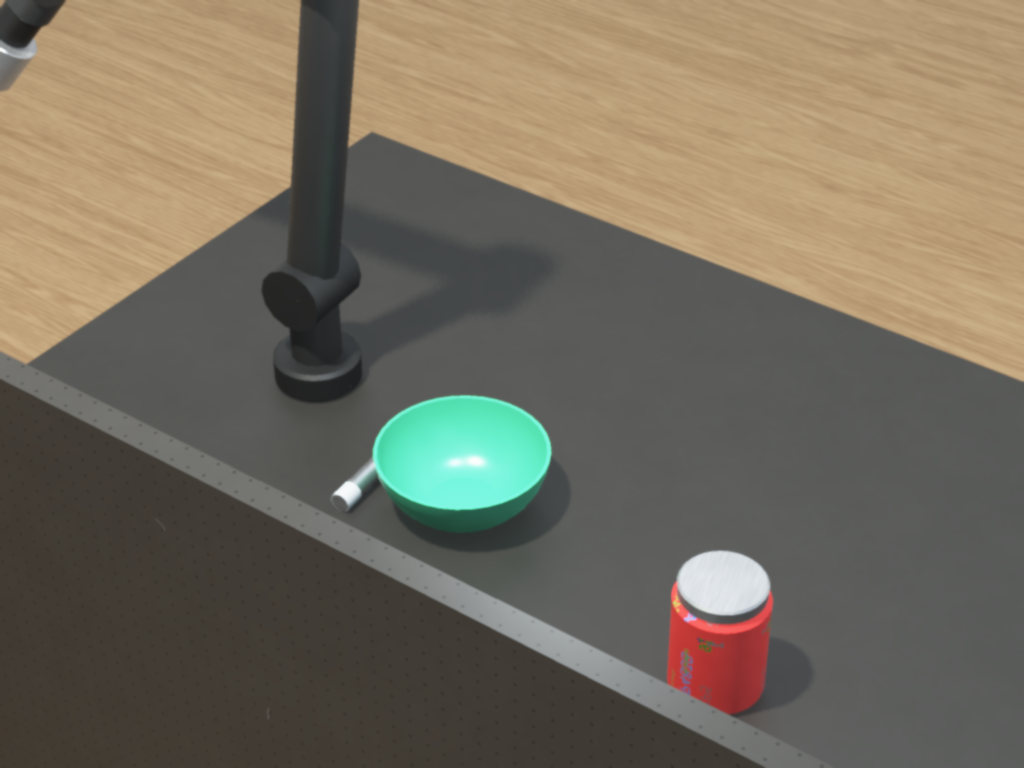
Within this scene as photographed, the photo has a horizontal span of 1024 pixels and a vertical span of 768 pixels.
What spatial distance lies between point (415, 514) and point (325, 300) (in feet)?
0.870

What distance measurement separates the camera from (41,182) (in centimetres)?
388.7

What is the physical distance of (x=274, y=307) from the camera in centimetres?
212.1

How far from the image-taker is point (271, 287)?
82.94 inches

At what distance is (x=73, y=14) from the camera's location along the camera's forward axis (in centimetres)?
441.1

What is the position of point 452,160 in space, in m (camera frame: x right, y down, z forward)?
(-0.113, -0.423, 3.942)

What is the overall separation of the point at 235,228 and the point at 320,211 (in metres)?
0.417

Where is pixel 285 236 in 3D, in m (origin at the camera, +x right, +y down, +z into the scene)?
(-0.263, -0.171, 2.416)

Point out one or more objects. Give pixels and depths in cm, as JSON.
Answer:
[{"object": "battery", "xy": [355, 486], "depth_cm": 203.3}, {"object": "bowl", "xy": [462, 462], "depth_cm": 207.7}]

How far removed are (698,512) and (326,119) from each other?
0.522 meters

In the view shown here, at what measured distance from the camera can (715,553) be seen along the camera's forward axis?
1.799 m

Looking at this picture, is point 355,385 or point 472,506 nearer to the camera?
point 472,506

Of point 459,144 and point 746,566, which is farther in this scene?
point 459,144

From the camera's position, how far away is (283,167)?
392.5cm

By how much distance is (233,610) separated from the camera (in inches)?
50.29

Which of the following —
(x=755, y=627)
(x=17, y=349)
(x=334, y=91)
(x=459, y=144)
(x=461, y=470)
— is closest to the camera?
(x=755, y=627)

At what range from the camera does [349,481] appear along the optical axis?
2.038 metres

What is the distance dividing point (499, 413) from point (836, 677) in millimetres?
436
